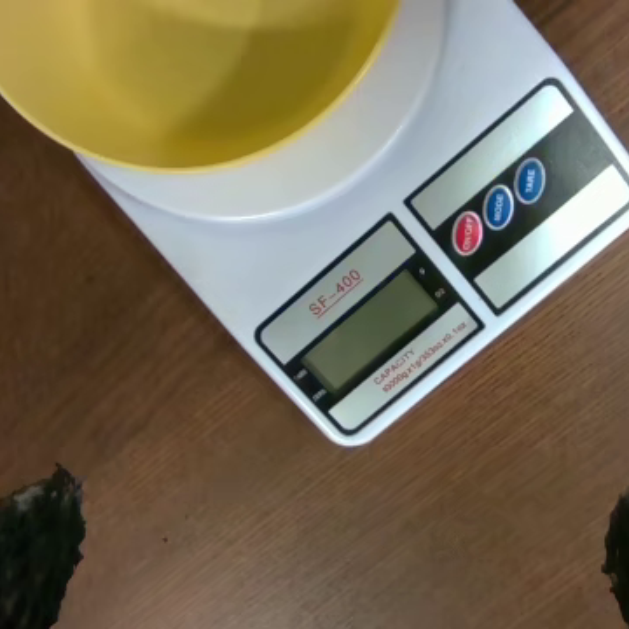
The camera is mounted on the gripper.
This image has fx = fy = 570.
If the display is towed to the right on screen, is it being pulled toward the tare button at pixel <498, 200>?
A: no
B: yes
Answer: B
If the display were turned to face the tare button at pixel <498, 200>, would it be facing to the left or right in the photo?
A: right
B: left
Answer: A
